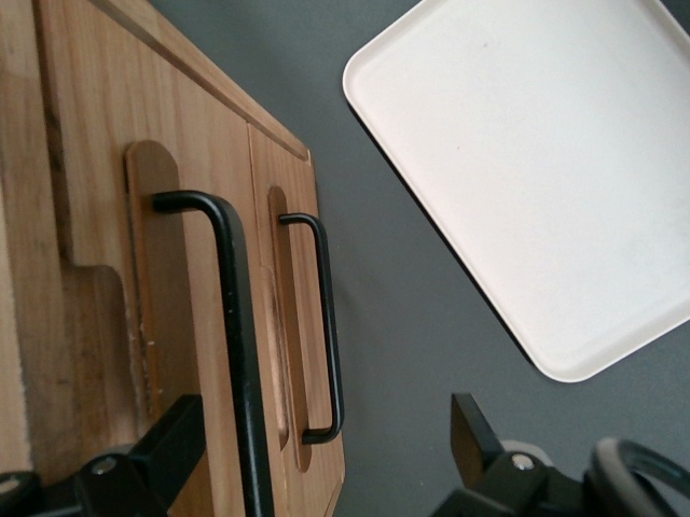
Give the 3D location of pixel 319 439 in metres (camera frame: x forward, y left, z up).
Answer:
(0.297, 0.022, -0.130)

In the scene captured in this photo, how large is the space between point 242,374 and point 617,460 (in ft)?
0.39

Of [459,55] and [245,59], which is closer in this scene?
[459,55]

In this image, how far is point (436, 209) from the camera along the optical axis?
1.329 ft

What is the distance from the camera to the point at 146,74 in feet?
0.55

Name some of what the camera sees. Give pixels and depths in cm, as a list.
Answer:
- thin black bar handle (235,323): 15.7 cm

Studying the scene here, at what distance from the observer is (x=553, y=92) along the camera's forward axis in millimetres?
384

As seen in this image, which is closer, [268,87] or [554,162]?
[554,162]

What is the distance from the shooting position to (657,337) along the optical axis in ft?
1.23

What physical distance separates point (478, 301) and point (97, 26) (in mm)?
357

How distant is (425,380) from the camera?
41.5cm

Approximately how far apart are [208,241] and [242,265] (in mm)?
44

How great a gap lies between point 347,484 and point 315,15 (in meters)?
0.49

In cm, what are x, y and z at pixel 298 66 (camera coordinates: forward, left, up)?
(42.6, 5.4, 19.9)

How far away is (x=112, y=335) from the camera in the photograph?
13.5 cm

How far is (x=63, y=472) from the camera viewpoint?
0.366ft

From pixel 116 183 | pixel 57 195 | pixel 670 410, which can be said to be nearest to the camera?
pixel 57 195

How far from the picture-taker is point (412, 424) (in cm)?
41.9
